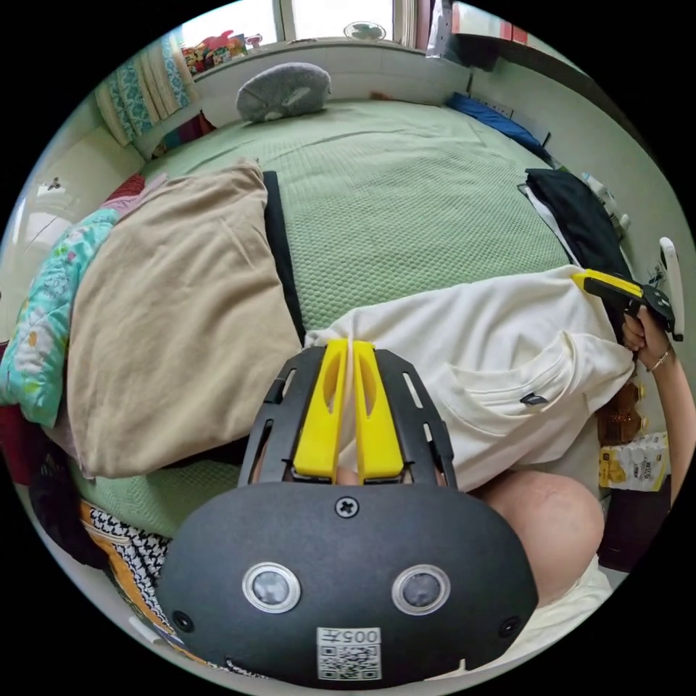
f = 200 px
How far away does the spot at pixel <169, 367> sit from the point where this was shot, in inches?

5.1 in.

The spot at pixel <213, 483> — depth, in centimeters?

17.9 cm.

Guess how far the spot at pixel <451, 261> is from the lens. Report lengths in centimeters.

24.0 cm.

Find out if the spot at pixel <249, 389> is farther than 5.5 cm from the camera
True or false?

True.

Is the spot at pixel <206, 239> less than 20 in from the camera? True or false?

True.

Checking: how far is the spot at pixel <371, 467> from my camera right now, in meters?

0.063 m.

